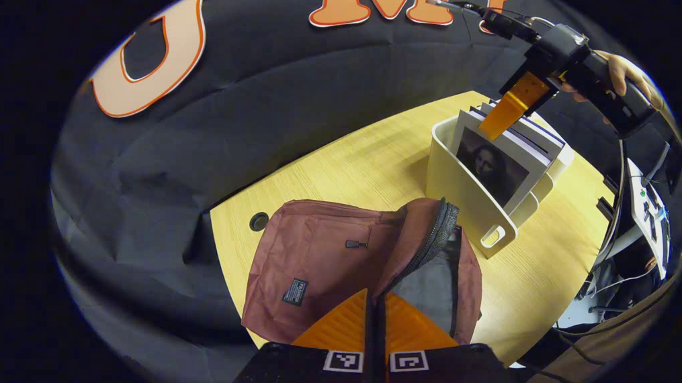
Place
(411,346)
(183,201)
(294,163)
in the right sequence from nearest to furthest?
(411,346) → (183,201) → (294,163)

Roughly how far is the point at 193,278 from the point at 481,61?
121.3 centimetres

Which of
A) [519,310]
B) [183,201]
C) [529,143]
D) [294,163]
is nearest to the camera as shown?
[529,143]

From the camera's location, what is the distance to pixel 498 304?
26.5cm

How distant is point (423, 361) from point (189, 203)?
585mm

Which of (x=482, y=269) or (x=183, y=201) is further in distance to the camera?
(x=183, y=201)

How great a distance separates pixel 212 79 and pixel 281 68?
5.06 inches

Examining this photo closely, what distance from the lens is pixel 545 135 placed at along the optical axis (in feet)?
0.687

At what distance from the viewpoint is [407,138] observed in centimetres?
57.6

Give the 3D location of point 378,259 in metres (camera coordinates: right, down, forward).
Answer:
(0.059, 0.123, 0.323)

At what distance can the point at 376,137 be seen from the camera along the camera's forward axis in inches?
23.66

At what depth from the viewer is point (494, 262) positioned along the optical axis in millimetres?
321

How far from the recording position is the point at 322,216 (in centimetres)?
36.3

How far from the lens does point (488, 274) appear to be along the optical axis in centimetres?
30.9

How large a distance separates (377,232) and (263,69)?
387 mm

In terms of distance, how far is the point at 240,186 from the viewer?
20.78 inches

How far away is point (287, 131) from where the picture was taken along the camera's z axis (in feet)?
1.536

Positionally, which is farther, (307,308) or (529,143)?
(307,308)

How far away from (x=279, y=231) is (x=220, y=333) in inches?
17.32

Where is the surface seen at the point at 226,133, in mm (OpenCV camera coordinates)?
(-235, -135, 379)

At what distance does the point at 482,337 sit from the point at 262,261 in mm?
425

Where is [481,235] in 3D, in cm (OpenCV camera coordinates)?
(25.4, 8.9, 32.3)

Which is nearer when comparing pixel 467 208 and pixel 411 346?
pixel 411 346
